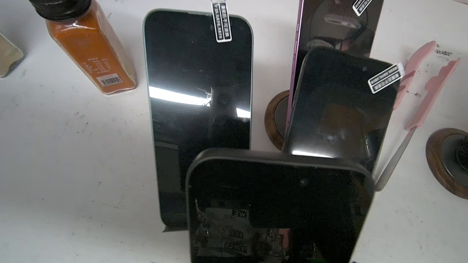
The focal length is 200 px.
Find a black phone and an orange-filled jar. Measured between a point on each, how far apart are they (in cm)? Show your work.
Black phone: pixel (340, 119), depth ≈ 14.5 cm
Orange-filled jar: pixel (80, 30), depth ≈ 17.9 cm
Difference in the image plane ≈ 23.3 cm
Depth difference = 17.9 - 14.5 = 3.4 cm
Straight-line distance = sqrt(difference in the image plane^2 + depth difference^2) = sqrt(23.3^2 + 3.4^2) = 23.5 cm
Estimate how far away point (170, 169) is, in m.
0.15
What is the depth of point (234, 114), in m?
0.15
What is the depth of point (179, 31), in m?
0.13
